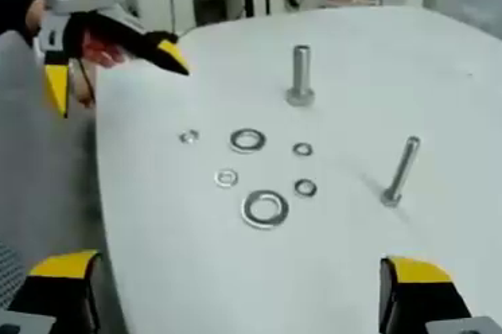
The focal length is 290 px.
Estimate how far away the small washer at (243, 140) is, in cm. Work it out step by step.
True size ≈ 3.5 cm
Edge pixels: (230, 140), (265, 140)
Apparent size = 265 − 230 = 35 px
Distance = focal length × true size ÷ apparent size = 290 × 3.5 ÷ 35 = 29.0 cm
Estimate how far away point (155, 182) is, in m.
0.247
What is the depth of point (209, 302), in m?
0.156
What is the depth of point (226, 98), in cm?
35.7
